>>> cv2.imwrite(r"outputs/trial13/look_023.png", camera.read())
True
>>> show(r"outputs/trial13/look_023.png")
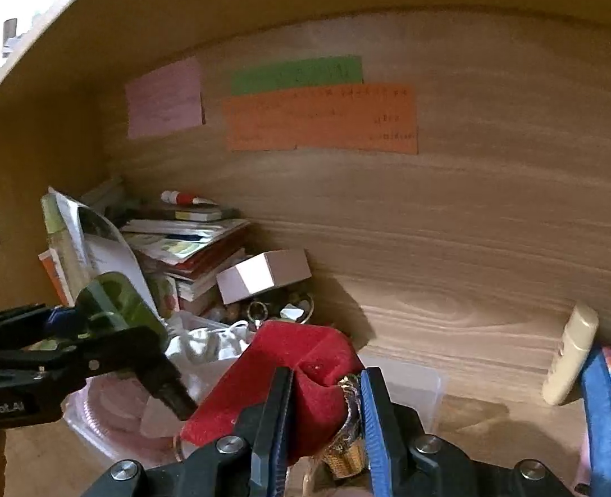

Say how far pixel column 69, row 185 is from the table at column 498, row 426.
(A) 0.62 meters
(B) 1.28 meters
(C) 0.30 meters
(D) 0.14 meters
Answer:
(A)
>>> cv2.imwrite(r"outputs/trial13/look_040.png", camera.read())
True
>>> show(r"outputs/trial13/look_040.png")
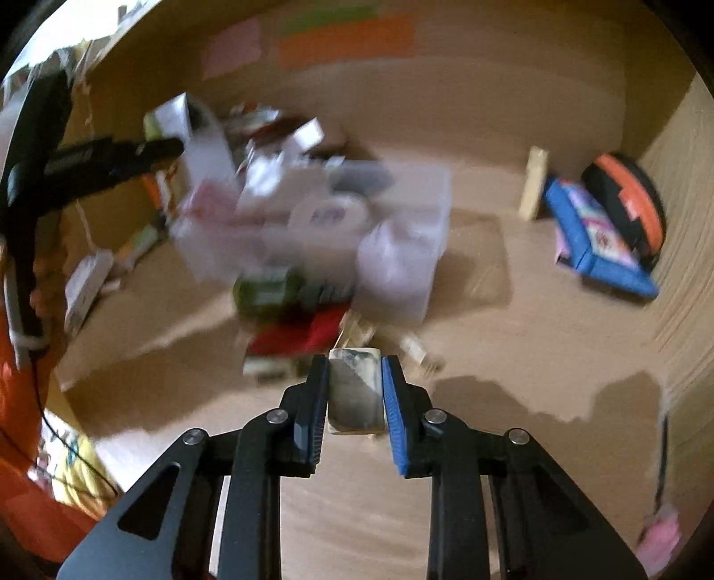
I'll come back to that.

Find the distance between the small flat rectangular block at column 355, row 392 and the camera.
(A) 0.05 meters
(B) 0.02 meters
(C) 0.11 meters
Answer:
(C)
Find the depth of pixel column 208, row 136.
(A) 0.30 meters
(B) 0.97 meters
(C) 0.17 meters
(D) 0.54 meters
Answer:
(A)
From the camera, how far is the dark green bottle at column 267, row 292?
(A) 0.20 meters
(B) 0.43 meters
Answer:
(A)
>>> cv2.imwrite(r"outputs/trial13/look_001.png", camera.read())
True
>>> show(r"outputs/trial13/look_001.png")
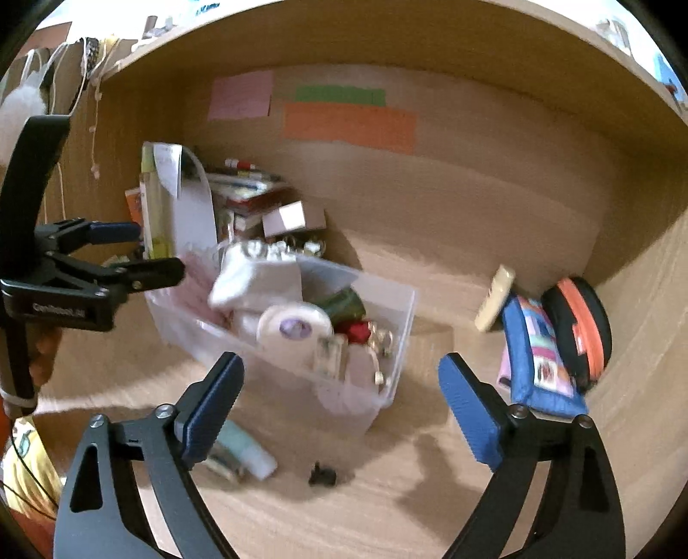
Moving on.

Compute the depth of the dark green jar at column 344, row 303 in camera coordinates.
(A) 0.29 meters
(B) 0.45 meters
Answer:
(A)
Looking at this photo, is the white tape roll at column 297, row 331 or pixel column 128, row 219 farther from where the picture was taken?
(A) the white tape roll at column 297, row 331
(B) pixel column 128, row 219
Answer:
(B)
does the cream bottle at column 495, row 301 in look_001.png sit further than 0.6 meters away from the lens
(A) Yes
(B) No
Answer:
(B)
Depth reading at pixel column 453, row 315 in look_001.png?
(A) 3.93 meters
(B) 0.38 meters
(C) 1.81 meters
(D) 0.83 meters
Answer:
(B)
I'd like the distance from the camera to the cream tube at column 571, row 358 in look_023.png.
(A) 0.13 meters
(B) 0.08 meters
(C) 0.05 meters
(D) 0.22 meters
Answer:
(D)
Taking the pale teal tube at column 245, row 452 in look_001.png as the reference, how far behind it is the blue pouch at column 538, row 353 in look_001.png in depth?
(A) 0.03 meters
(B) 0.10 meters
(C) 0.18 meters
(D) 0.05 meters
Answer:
(D)
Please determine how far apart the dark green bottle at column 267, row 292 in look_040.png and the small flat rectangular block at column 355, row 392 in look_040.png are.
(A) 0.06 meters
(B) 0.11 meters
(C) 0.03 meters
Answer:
(B)
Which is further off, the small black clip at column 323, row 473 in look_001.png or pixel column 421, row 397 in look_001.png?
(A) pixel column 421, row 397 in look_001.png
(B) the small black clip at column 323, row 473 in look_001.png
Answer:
(A)
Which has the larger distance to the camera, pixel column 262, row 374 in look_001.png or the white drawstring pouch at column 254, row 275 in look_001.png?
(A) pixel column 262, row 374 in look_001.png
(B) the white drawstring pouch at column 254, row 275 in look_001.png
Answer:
(B)
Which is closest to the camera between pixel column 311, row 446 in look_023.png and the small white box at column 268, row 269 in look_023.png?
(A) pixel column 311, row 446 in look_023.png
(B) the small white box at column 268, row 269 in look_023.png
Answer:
(A)
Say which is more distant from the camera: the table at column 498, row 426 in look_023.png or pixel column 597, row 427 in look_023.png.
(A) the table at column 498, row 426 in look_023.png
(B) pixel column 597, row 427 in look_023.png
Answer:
(A)
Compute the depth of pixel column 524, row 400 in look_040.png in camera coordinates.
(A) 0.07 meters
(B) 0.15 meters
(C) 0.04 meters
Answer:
(B)
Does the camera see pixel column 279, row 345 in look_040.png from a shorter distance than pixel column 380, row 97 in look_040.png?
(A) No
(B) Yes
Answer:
(B)
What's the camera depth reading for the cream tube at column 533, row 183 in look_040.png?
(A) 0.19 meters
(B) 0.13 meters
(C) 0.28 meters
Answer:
(C)
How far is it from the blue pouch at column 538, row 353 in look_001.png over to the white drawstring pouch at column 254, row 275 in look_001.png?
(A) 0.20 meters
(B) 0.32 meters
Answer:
(B)
